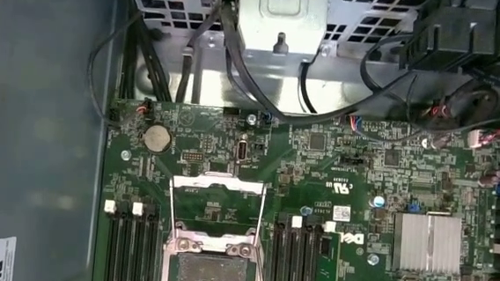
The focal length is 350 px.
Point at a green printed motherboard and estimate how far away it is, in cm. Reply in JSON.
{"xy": [328, 211], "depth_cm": 26.6}
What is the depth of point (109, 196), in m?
0.27
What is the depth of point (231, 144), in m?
0.27
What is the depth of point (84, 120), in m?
0.23
